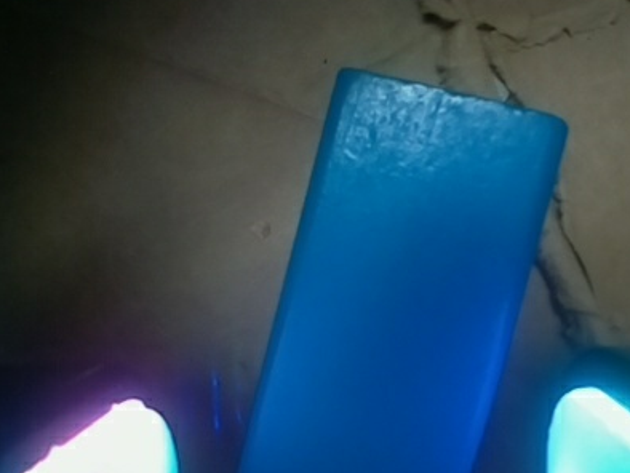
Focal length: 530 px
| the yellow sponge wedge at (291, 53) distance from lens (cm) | Not visible. |
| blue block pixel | (402, 320) |
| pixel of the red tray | Red tray not found. |
